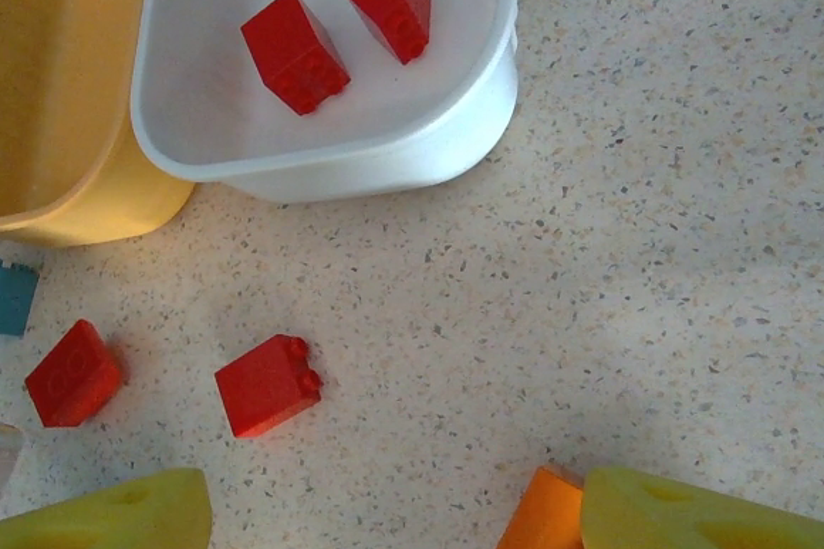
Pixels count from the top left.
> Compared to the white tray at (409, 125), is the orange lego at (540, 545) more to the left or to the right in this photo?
right
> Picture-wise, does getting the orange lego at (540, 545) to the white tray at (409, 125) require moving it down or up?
up
